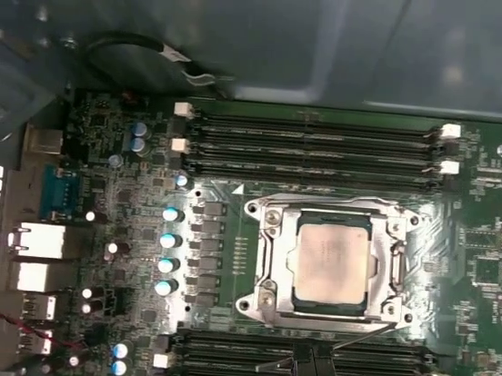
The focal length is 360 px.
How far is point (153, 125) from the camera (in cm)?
21.1
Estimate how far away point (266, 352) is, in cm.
20.1
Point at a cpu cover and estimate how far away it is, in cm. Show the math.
Position in the image: (274, 238)
Edge pixels: (257, 256), (405, 270)
Apparent span = sqrt((405 - 257)^2 + (270 - 256)^2) = 149 px
Real span: about 8.3 cm
Distance from the camera = focal length * real span / apparent span = 360 * 8.3 / 149 = 20.1 cm
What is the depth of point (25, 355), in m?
0.19
